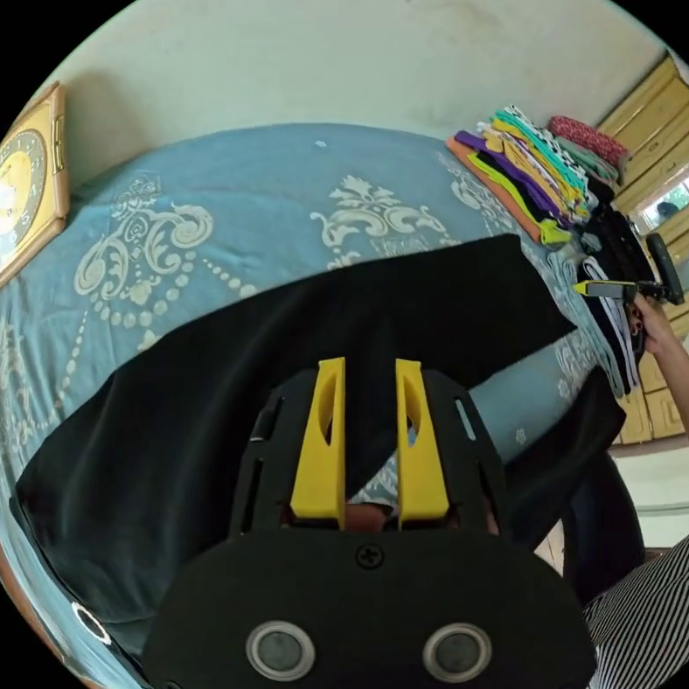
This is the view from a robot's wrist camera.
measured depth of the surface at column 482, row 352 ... 15in.
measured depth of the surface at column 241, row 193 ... 15in.
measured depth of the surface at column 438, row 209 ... 20in.
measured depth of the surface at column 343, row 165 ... 19in.
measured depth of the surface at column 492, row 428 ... 13in.
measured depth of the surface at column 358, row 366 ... 12in.
